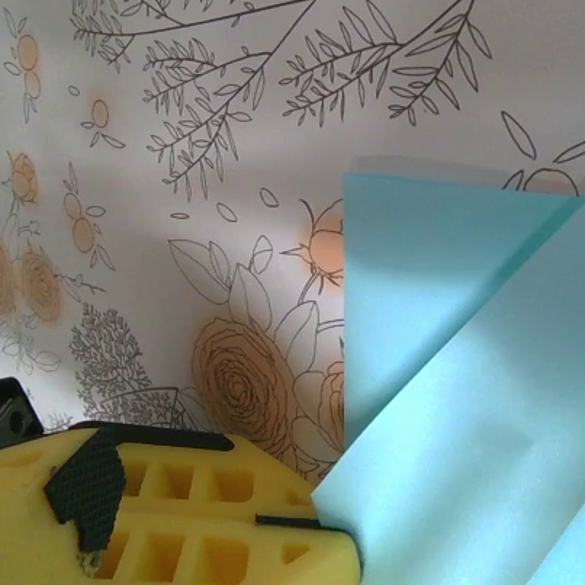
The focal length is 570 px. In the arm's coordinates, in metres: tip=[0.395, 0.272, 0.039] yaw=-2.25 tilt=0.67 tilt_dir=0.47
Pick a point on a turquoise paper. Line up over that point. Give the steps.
Turquoise paper: at (498, 440)
Where the gripper would land: (432, 409)
Offset right in the picture ≈ 0.013 m
Offset up in the picture ≈ -0.002 m
Picture right, in the arm's axes = (cos(yaw), sin(yaw)) = (cos(-2.25), sin(-2.25)) = (-0.628, -0.778)
Picture up, in the arm's axes = (-sin(yaw), cos(yaw)) = (0.778, -0.628)
Move = offset right × picture right + offset up × picture up = 0.013 × (-0.628, -0.778) + (-0.002) × (0.778, -0.628) = (-0.010, -0.009) m
New position = tip + move = (0.395, 0.272) + (-0.010, -0.009) = (0.385, 0.263) m
Length of the move = √((-0.010)² + (-0.009)²) = 0.013 m
Lined up before the move (within 0.02 m)? 0.013 < 0.02, so yes
